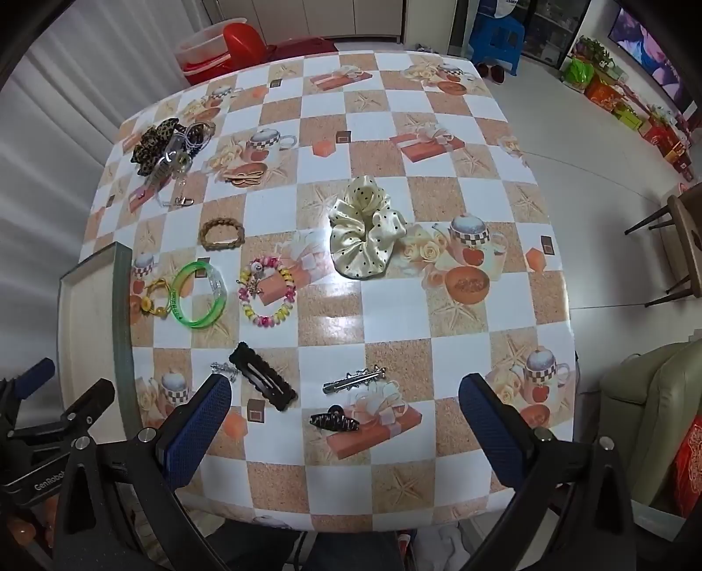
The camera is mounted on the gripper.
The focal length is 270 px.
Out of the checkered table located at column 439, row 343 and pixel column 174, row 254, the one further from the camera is pixel column 174, row 254.
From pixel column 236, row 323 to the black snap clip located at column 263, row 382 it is 2.8 inches.
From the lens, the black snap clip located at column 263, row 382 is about 10.2 inches away.
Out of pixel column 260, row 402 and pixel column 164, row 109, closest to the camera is pixel column 260, row 402.
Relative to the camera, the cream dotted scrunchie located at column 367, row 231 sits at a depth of 10.8 inches.
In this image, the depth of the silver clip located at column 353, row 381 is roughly 10.2 inches.
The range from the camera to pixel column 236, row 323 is 11.0 inches.
